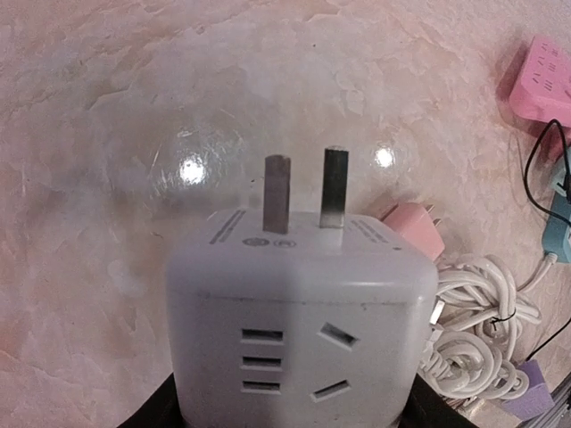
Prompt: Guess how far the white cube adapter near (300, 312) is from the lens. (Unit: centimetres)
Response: 5 cm

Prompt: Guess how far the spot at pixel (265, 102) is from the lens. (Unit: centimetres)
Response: 18 cm

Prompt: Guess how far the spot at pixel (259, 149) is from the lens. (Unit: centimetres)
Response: 18 cm

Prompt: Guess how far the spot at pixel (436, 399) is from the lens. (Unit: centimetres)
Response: 6 cm

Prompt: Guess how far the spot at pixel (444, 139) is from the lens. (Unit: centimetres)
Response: 22 cm

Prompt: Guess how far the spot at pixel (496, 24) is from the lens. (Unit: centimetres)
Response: 25 cm

